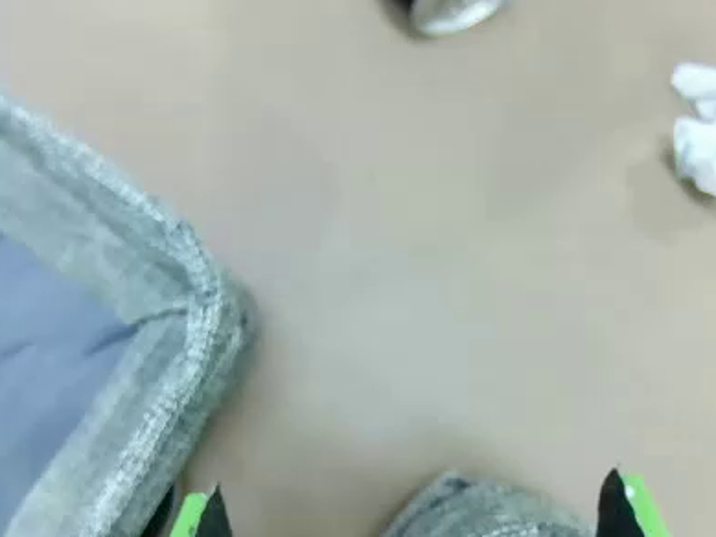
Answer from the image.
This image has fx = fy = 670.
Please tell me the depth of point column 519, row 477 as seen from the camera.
roughly 247 millimeters
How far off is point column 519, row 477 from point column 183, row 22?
roughly 233 millimeters
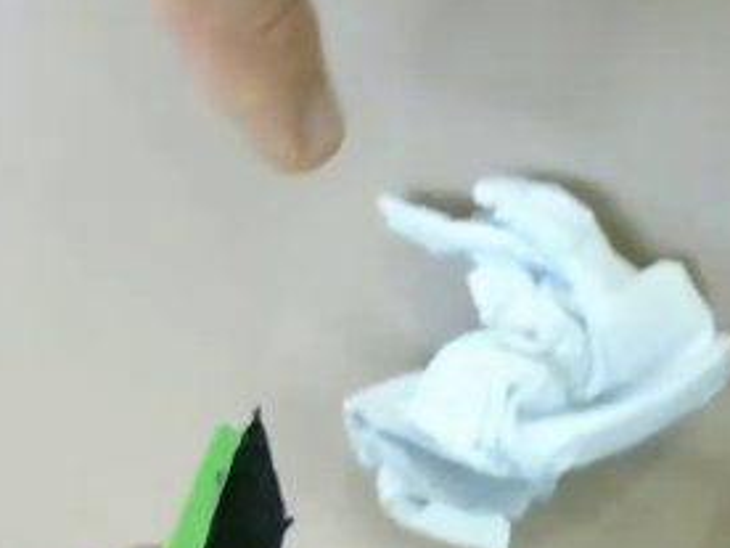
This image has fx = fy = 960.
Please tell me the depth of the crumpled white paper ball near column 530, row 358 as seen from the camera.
roughly 146 millimeters
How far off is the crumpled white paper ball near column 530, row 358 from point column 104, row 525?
roughly 132 millimeters
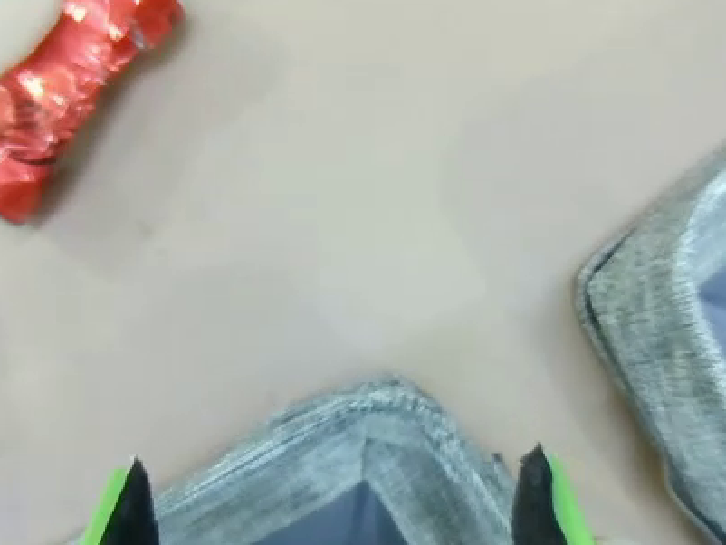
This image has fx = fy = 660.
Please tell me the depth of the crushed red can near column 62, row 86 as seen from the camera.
roughly 244 millimeters
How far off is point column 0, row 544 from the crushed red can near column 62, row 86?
roughly 213 millimeters
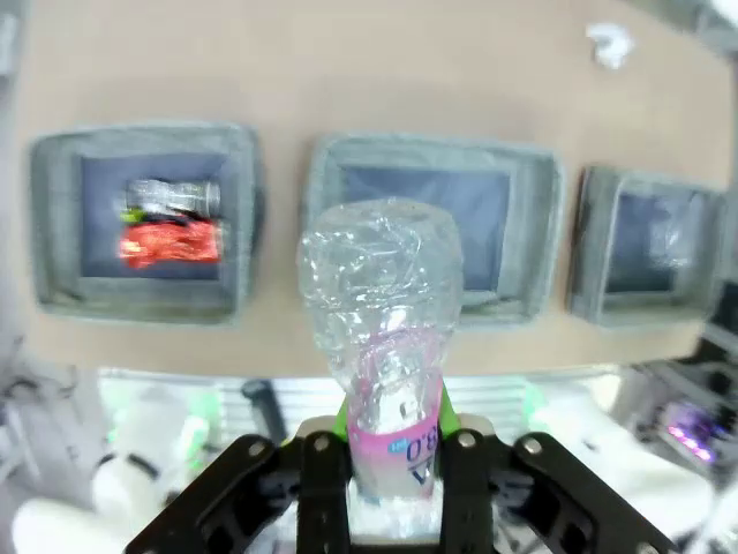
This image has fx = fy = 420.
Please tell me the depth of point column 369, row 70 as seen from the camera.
roughly 457 millimeters
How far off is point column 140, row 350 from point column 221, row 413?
roughly 237 millimeters
